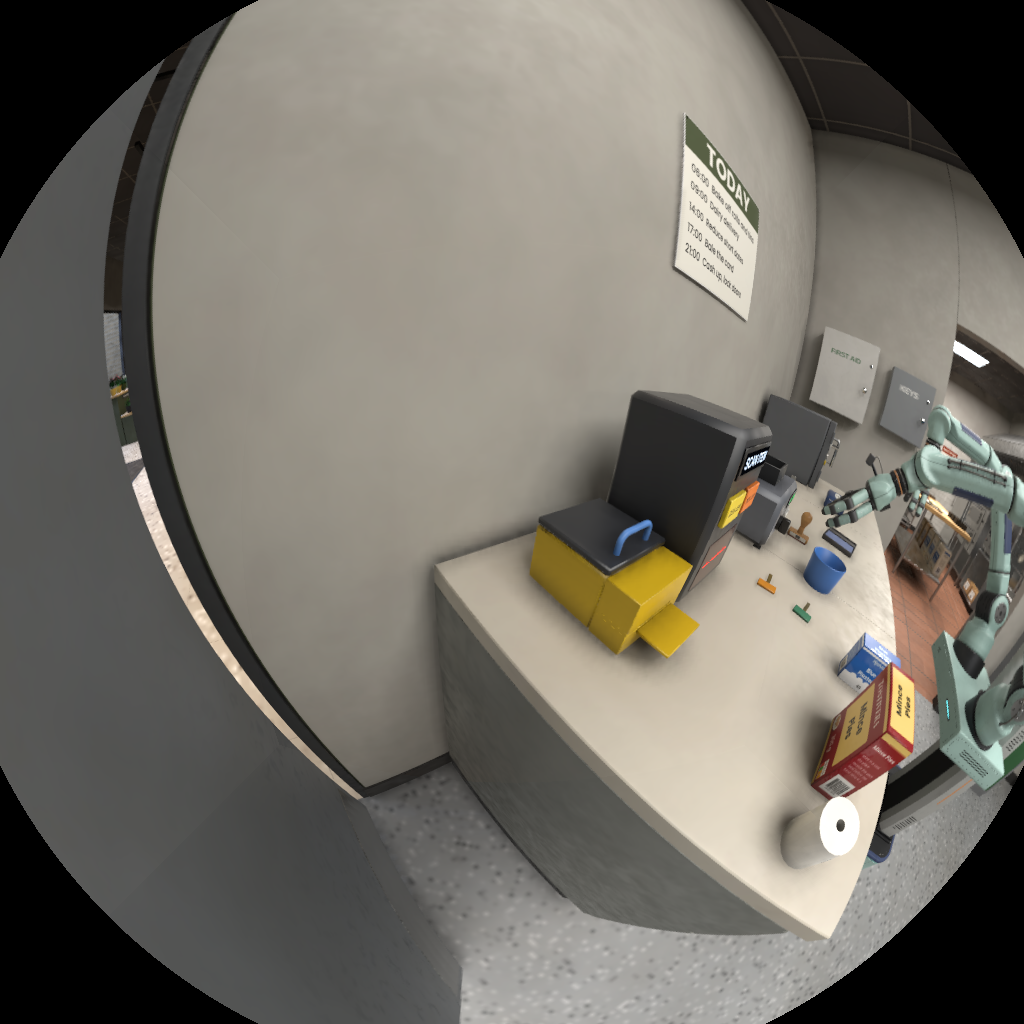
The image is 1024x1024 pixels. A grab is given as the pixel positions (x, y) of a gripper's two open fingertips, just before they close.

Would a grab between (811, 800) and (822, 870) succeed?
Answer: Yes

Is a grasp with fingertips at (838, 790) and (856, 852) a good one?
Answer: No

